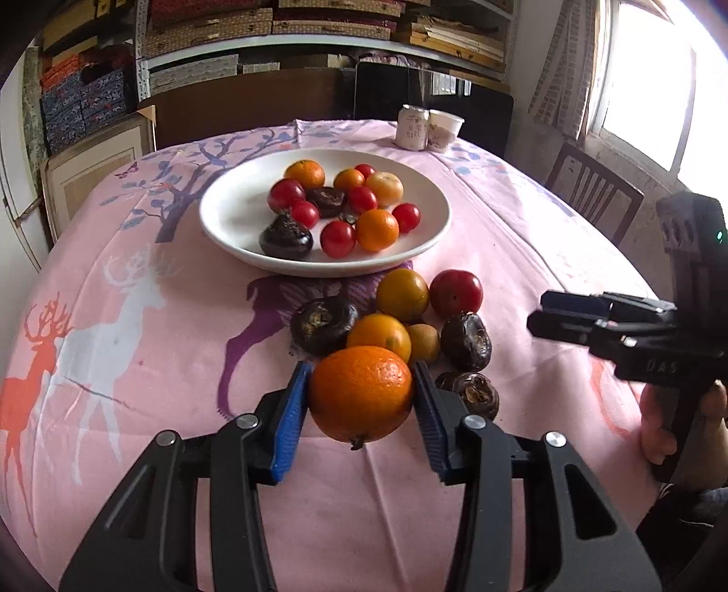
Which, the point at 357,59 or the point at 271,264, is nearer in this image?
the point at 271,264

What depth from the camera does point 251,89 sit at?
0.839 metres

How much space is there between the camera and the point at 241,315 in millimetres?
192

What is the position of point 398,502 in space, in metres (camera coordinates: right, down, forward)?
(0.020, 0.106, 0.118)

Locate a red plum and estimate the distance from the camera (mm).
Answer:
(455, 293), 186 mm

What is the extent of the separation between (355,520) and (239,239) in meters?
0.236

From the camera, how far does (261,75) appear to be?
2.674 ft

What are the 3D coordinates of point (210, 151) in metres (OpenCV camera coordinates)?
(-0.289, -0.288, 0.431)

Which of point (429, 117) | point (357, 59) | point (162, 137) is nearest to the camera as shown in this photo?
point (429, 117)

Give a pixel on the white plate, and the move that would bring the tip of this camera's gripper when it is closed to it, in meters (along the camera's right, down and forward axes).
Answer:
(236, 214), offset (-0.129, -0.124, 0.134)

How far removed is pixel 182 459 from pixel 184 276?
19.5 cm

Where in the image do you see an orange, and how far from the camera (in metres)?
[360, 393], 0.095 metres

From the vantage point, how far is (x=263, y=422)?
0.078 m

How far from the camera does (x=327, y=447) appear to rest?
5.43 inches

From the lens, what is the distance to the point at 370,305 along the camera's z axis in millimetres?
210

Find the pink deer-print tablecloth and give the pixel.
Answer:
(137, 319)

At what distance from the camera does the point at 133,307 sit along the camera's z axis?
0.179 m

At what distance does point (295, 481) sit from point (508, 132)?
1.810 meters

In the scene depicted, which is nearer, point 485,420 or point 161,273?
point 485,420

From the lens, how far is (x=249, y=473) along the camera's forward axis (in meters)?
0.062

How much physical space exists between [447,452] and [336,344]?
107 mm
